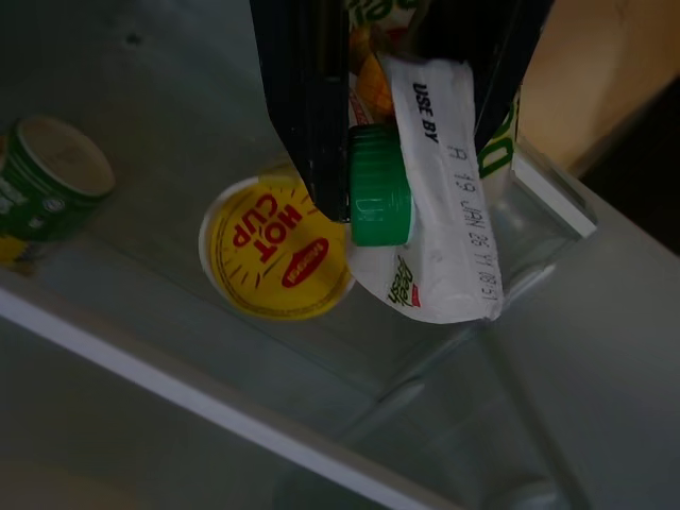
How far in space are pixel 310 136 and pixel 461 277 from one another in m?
0.039

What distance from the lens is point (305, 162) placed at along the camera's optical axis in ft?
0.266

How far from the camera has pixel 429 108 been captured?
68 millimetres

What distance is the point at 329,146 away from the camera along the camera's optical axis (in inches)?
3.07

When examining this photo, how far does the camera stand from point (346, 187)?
85 mm

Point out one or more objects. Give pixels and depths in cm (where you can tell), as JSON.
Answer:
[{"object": "yellow cup", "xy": [278, 252]}, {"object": "green cap", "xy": [379, 198], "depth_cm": 8.1}]

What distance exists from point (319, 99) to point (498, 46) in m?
0.029

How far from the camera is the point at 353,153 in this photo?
8.3cm

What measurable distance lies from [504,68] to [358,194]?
0.032 meters

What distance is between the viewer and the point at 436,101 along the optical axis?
6.7cm

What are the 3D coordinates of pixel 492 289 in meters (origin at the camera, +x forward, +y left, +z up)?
(0.083, -0.029, -0.008)

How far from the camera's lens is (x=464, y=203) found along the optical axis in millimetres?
75

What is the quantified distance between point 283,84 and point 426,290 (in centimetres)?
4.7

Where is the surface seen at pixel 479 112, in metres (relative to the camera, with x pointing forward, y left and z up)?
(0.076, -0.025, 0.024)

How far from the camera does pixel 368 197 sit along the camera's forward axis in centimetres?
8.1
